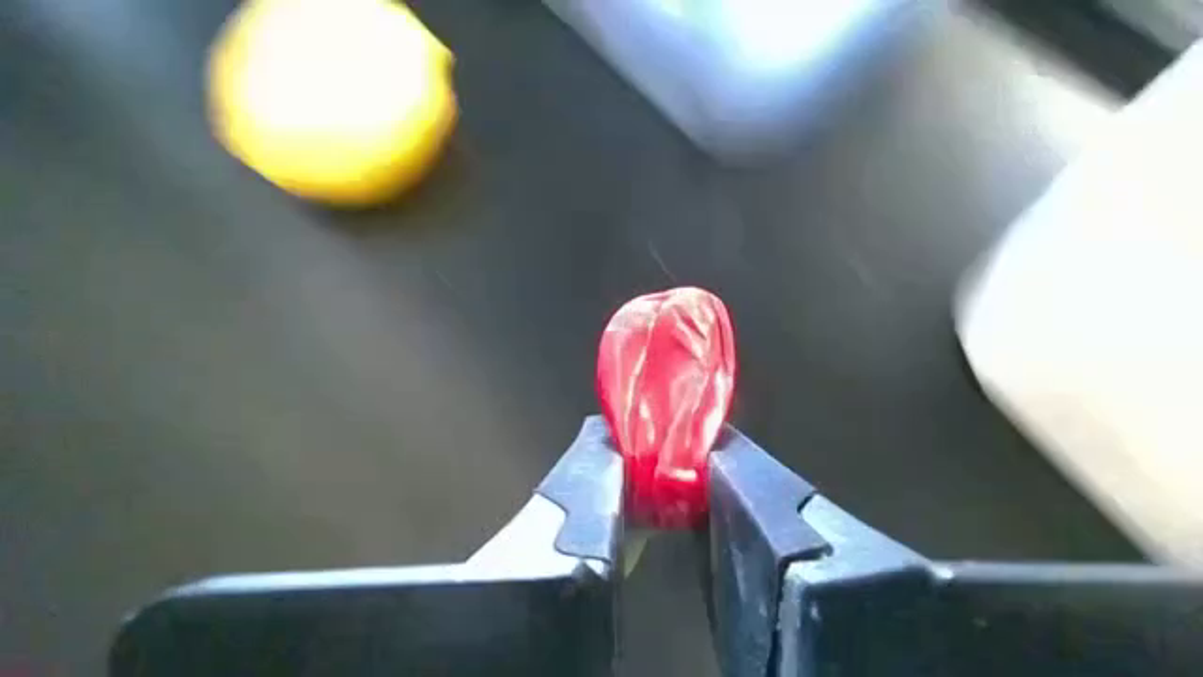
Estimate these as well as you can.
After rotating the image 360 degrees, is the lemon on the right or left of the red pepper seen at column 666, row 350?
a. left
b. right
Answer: a. left
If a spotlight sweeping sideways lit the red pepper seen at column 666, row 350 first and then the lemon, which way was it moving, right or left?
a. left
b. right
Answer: a. left
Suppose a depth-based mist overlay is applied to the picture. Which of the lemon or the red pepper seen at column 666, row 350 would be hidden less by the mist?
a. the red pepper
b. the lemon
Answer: a. the red pepper
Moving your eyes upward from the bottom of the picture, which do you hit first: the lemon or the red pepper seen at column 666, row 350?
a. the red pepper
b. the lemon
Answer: a. the red pepper
